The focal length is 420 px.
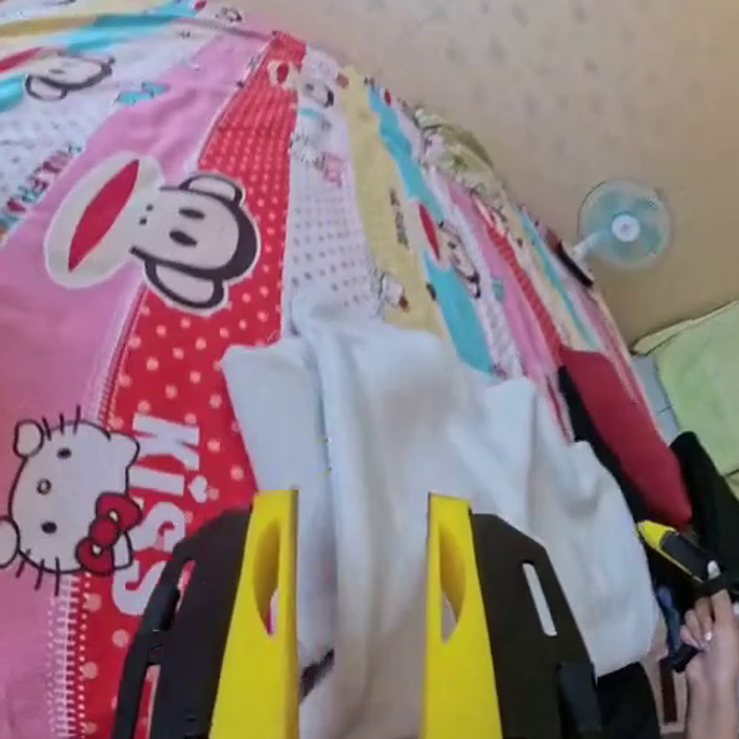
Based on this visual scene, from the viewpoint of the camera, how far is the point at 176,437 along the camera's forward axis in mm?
293

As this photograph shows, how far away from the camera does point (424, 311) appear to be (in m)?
0.697

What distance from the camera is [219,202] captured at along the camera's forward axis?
52.8 centimetres

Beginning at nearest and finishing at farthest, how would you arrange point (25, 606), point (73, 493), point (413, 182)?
point (25, 606) < point (73, 493) < point (413, 182)

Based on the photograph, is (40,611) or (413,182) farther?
(413,182)

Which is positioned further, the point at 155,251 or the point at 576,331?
the point at 576,331

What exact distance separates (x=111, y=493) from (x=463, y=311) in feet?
2.357

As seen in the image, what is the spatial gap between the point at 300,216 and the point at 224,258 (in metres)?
0.191

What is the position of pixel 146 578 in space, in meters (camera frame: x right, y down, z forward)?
(-0.144, 0.123, 0.216)

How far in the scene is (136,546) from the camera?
224 millimetres

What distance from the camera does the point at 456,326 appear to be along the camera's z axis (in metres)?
0.759

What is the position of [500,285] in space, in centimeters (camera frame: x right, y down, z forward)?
(34.2, -23.5, 109.4)

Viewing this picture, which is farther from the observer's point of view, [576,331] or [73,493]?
[576,331]

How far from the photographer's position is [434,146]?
1.561 m

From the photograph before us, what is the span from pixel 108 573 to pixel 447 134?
1884 millimetres

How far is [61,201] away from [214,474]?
0.375 meters

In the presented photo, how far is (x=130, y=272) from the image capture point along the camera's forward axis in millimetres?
384

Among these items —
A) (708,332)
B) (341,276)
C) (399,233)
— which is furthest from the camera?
(708,332)

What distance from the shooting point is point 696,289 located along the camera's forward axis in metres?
2.511

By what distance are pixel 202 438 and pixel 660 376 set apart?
340.5 centimetres

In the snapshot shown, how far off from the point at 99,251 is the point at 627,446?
94.9 cm

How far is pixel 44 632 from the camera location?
0.534 feet

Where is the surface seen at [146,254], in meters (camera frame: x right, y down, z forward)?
(-0.230, -0.135, 0.411)
